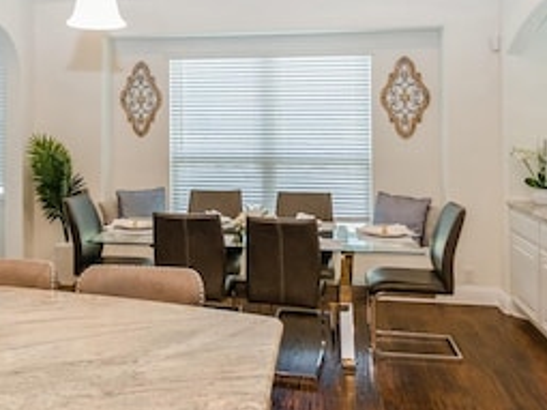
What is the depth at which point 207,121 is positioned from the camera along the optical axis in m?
7.93

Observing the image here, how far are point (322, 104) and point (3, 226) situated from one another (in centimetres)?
332

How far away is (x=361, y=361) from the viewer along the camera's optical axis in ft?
17.4

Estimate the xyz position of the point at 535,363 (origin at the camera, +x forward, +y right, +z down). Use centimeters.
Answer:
(531, 171, 106)

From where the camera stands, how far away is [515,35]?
21.4 ft

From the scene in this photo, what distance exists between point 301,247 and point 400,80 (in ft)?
11.2

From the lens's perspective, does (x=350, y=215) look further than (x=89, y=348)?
Yes

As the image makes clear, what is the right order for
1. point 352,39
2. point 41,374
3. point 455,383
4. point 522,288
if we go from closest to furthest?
point 41,374
point 455,383
point 522,288
point 352,39

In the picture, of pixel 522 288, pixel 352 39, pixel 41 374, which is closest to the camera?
pixel 41 374

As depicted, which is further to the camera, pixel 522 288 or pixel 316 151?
pixel 316 151

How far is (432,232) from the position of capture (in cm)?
609

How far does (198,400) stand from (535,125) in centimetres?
579

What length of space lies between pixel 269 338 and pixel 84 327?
1.73ft

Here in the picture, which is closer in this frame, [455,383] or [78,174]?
[455,383]

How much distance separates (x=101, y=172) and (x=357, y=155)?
8.21 feet

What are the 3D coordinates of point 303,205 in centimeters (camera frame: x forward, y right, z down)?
(692, 25, 1)

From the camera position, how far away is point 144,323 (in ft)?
7.38

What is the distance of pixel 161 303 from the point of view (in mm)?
2574

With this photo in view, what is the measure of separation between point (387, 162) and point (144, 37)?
2.64 m

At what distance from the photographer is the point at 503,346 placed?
227 inches

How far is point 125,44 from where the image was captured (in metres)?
7.84

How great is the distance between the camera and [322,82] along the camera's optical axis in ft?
25.7

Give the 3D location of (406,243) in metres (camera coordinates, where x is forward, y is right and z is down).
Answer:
(5.10, 0.83, 0.25)
